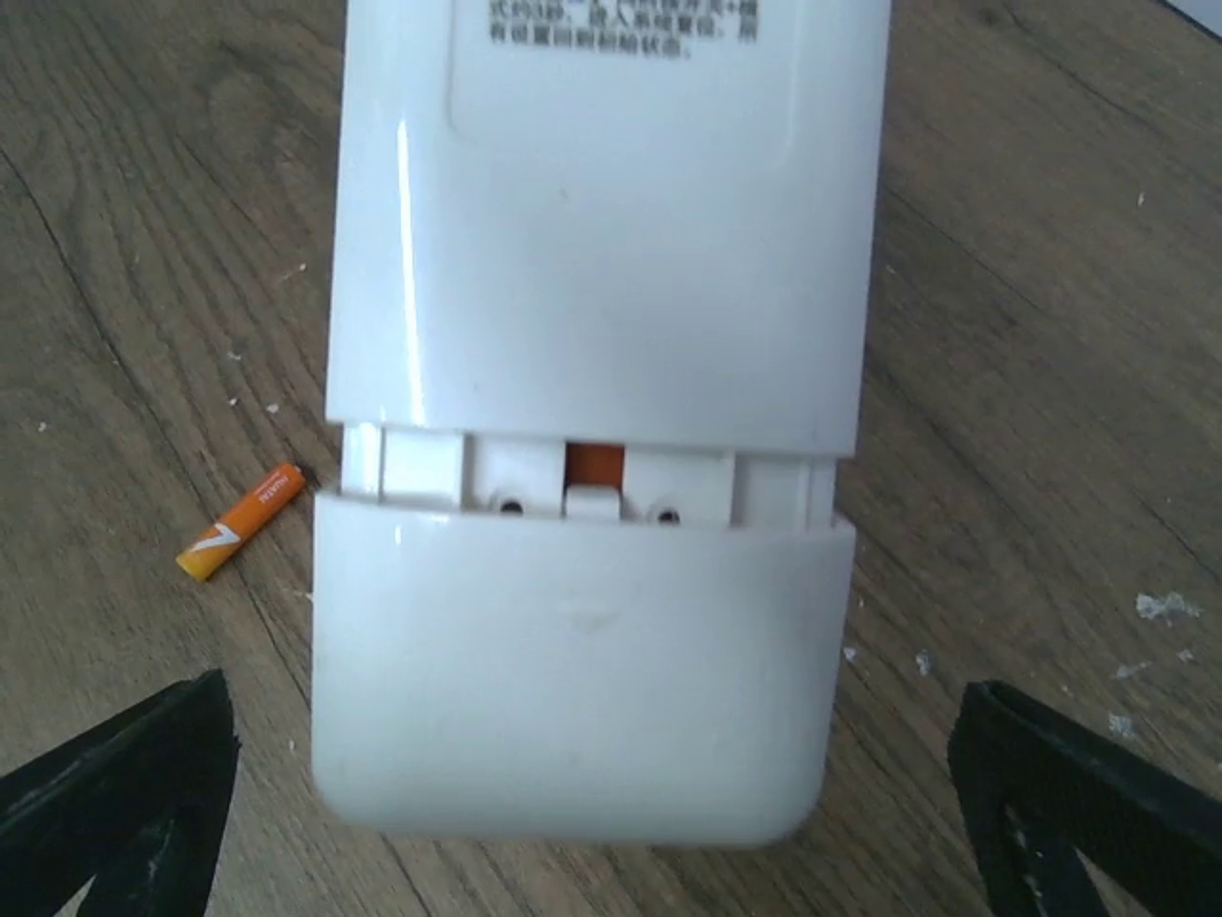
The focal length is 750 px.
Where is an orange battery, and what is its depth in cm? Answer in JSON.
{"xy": [281, 486], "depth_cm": 23.1}
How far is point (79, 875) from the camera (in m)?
0.070
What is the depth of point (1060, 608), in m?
0.244
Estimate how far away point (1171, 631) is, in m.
0.244
